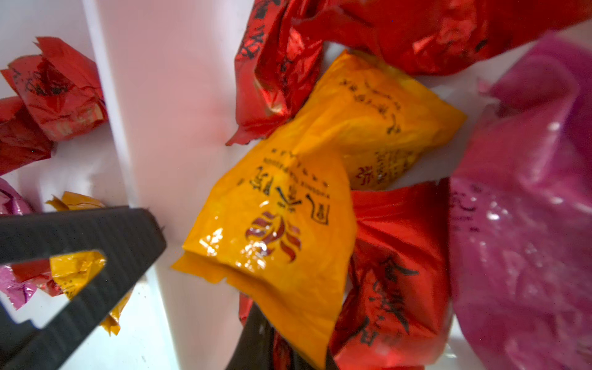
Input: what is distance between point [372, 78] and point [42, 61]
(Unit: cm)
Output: About 21.9 centimeters.
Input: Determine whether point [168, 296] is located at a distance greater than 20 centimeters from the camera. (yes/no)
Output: No.
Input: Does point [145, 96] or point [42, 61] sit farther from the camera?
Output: Point [42, 61].
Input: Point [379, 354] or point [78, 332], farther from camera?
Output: Point [379, 354].
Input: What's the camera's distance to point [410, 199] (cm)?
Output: About 8.5 centimeters.
